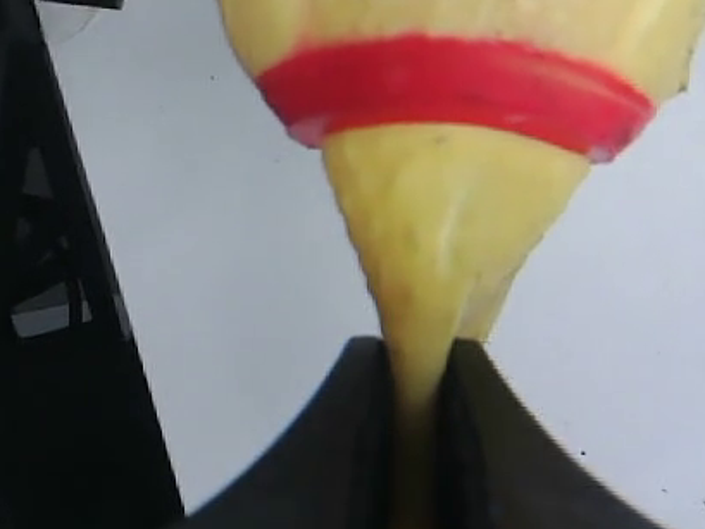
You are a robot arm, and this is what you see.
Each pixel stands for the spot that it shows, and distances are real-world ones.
pixel (597, 376) distance from pixel (149, 385) - 0.196 m
Euclidean pixel (517, 2)–pixel (85, 95) - 0.373 m
lens-to-pixel (597, 376) distance - 0.310 m
depth separation pixel (517, 2) to pixel (149, 385) - 0.298 m
front-most of pixel (124, 236), pixel (561, 76) - pixel (561, 76)
pixel (561, 76) to pixel (135, 207) straight line - 0.335 m
